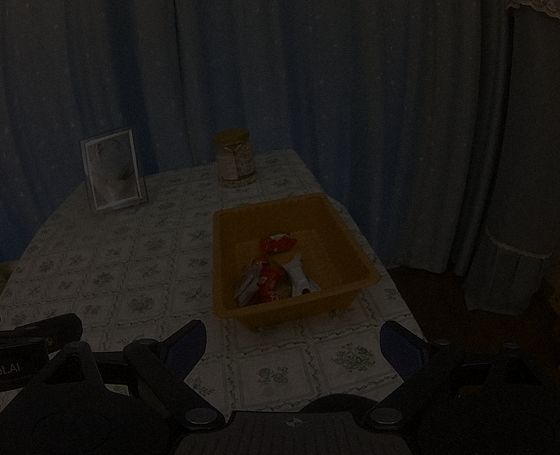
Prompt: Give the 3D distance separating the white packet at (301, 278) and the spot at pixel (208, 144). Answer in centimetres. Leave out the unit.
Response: 71

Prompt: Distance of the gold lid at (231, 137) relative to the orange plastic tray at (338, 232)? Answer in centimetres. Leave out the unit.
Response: 41

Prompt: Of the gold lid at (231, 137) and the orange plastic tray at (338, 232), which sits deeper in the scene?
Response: gold lid

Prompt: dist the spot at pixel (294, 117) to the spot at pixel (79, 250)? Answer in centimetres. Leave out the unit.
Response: 77

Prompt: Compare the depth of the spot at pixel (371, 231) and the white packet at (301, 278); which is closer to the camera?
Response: white packet at (301, 278)

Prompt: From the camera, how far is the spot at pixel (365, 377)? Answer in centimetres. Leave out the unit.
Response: 33

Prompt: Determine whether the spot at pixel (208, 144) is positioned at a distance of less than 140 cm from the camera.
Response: yep

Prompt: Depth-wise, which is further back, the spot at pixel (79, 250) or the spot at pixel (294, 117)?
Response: spot at pixel (294, 117)

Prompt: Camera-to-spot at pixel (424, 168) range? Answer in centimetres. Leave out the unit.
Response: 128

